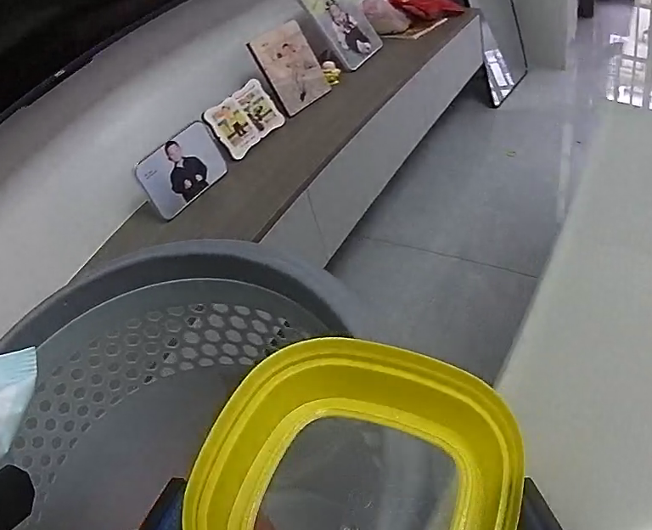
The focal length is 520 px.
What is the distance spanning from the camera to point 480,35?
5.028 ft

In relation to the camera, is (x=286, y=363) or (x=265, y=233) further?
(x=265, y=233)

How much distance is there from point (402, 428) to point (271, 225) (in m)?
0.73

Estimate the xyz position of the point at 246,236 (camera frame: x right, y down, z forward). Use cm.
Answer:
(-12.4, -4.7, 82.0)

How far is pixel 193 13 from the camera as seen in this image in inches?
37.64

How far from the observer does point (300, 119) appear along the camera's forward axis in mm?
1085

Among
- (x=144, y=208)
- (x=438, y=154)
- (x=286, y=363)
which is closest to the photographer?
(x=286, y=363)

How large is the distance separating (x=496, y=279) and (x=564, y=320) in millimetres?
1040

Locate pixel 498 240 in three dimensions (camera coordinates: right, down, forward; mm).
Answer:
(424, -69, 1248)

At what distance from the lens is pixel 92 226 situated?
0.88m

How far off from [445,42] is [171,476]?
1.30 metres

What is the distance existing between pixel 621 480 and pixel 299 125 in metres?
1.02

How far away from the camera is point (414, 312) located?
1126mm

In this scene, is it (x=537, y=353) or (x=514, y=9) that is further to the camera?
(x=514, y=9)

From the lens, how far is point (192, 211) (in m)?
0.91

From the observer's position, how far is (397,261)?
1255mm

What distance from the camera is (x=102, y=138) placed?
856mm

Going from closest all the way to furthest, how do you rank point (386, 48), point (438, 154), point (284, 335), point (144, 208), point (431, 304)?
1. point (284, 335)
2. point (144, 208)
3. point (431, 304)
4. point (386, 48)
5. point (438, 154)

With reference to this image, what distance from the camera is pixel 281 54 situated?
3.505 feet

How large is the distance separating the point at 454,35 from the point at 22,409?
146.6cm

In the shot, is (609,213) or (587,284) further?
(609,213)

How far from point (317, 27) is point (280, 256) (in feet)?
3.65

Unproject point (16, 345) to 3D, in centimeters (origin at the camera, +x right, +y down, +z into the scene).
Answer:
(-17.6, 3.7, 25.8)
